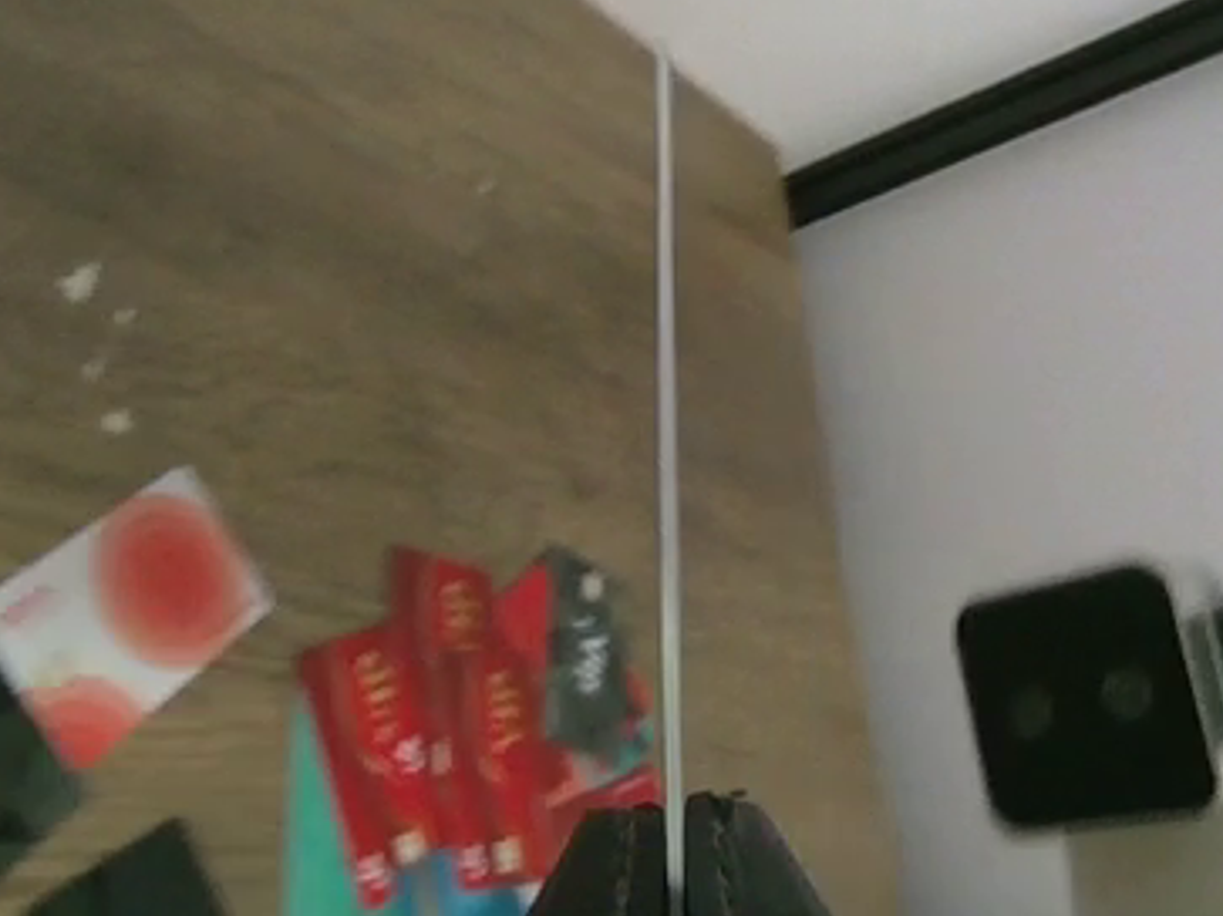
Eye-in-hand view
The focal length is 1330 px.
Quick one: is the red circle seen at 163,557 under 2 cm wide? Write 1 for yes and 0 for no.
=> 0
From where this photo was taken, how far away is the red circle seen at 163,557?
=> 40 cm
